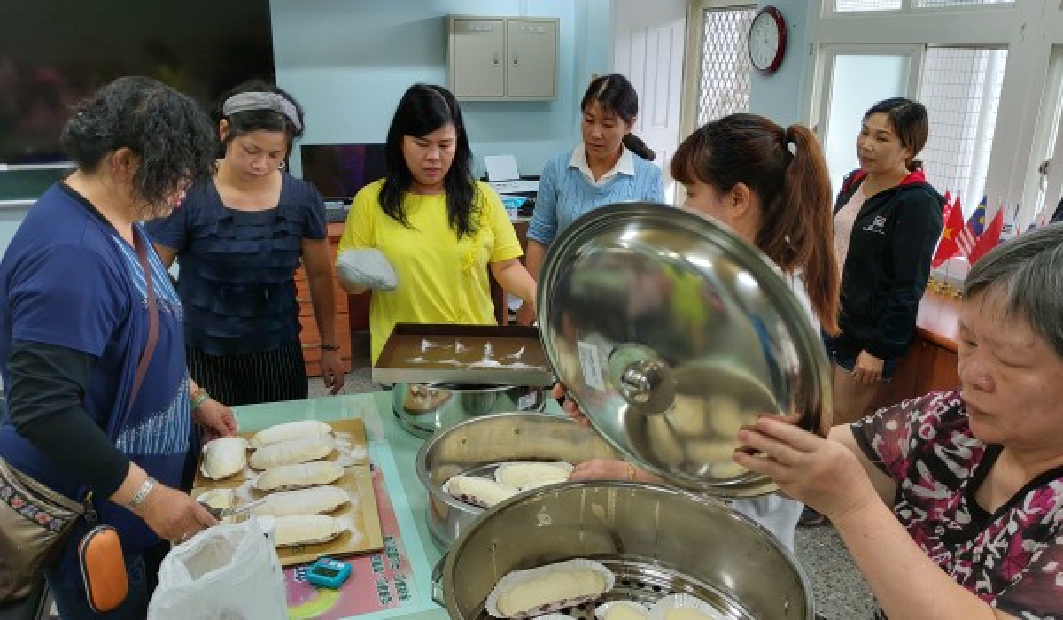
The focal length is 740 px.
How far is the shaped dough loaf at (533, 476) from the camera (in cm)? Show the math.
Edges: (494, 475), (570, 475)
Physical span ≈ 14.1 cm
Apparent span = 570 - 494 = 76 px
Depth = focal length · physical span / apparent span = 740 · 14.1 / 76 = 137.3 cm
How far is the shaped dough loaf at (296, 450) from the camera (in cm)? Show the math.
Edges: (248, 460), (334, 444)
Physical span ≈ 16.6 cm
Apparent span = √((334 - 248)² + (460 - 444)²) = 87 px
Depth = focal length · physical span / apparent span = 740 · 16.6 / 87 = 141.2 cm
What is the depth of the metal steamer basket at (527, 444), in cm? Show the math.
Edges: (428, 530), (597, 435)
Physical span ≈ 37.4 cm
Apparent span = √((597 - 428)² + (530 - 435)²) = 194 px
Depth = focal length · physical span / apparent span = 740 · 37.4 / 194 = 142.7 cm
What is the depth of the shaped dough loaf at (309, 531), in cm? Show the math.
Edges: (272, 533), (347, 526)
Physical span ≈ 11.6 cm
Apparent span = √((347 - 272)² + (533 - 526)²) = 75 px
Depth = focal length · physical span / apparent span = 740 · 11.6 / 75 = 114.5 cm
